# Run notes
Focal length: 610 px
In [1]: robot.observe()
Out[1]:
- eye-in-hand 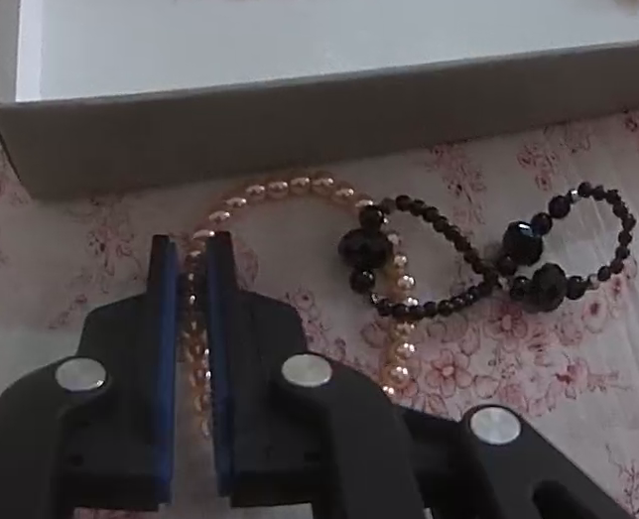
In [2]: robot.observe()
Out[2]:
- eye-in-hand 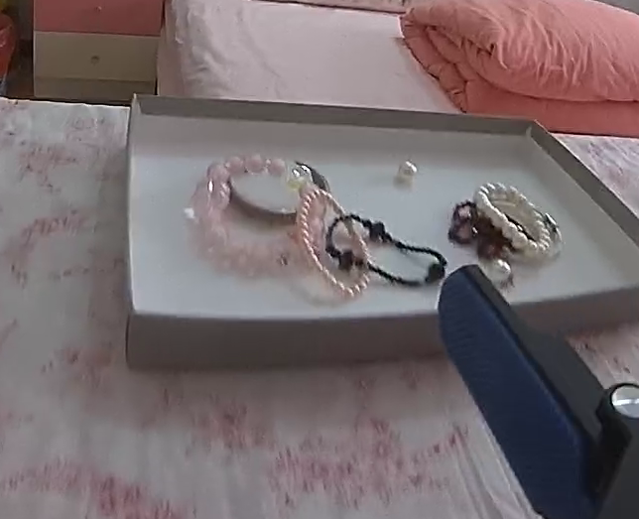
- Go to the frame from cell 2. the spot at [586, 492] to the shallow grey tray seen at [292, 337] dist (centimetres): 19.5
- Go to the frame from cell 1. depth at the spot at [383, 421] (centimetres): 7.3
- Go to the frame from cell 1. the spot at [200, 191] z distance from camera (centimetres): 14.0
